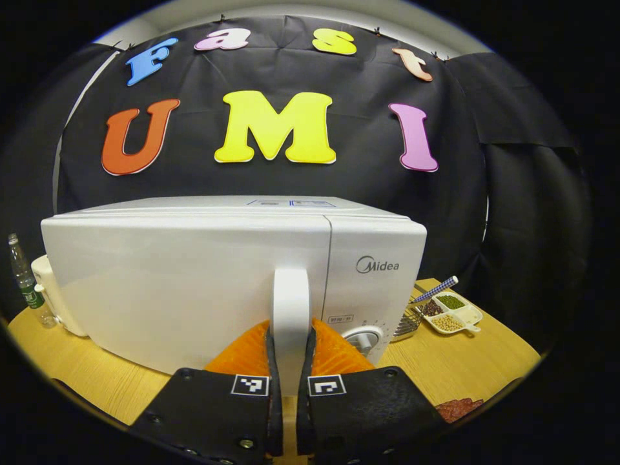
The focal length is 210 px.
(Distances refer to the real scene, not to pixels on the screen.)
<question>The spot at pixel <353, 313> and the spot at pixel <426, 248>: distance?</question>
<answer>The distance is about 598 mm.</answer>
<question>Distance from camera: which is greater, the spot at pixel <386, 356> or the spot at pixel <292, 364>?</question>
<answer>The spot at pixel <386, 356> is further.</answer>
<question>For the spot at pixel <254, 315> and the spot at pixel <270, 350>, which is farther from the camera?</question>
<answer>My answer is the spot at pixel <254, 315>.</answer>
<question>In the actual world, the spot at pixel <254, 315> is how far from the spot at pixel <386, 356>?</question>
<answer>About 256 mm, straight-line.</answer>
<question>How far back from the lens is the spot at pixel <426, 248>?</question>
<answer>Close to 605 mm.</answer>
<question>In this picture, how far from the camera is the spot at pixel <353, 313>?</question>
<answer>Around 126 mm.</answer>
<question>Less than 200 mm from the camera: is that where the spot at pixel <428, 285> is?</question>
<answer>no</answer>
